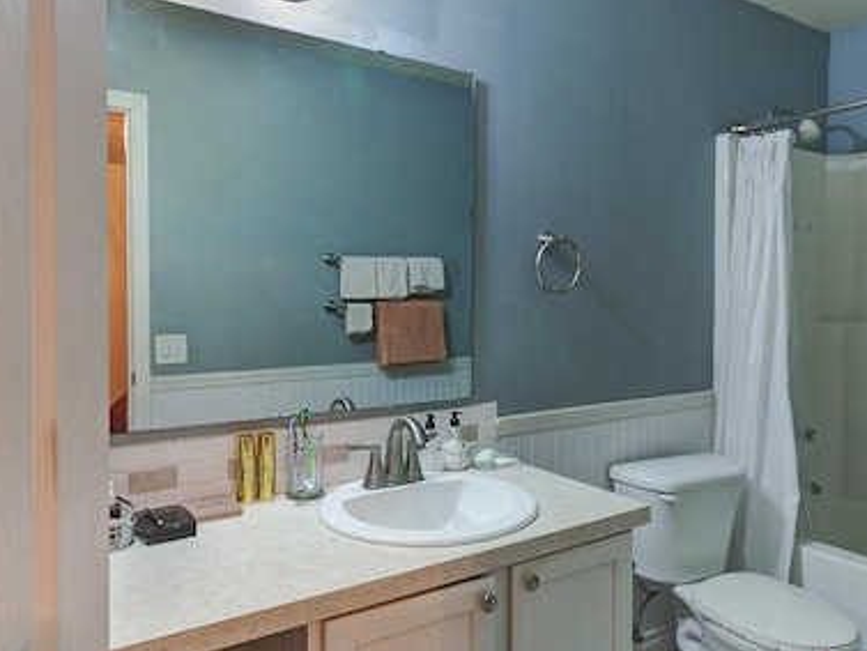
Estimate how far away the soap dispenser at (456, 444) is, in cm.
175.0
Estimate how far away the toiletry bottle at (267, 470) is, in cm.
152.2
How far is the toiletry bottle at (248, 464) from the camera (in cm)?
149.9
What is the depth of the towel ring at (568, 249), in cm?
202.7
